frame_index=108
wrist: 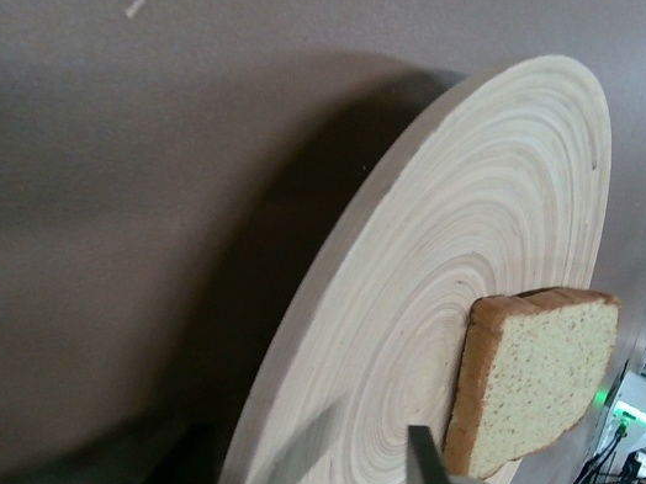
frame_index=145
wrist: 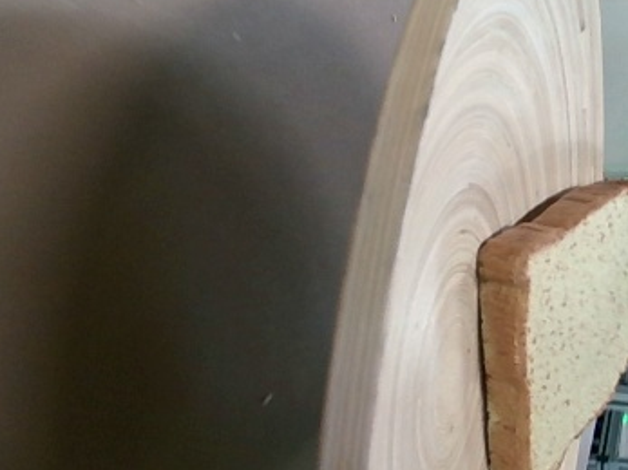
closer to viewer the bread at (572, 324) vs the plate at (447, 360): the plate
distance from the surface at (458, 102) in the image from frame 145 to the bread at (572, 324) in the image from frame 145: 3.8 inches
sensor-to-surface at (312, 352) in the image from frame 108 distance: 4.6 inches
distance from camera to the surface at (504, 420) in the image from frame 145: 8.6 inches
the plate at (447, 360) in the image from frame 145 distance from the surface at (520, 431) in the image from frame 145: 1.9 inches
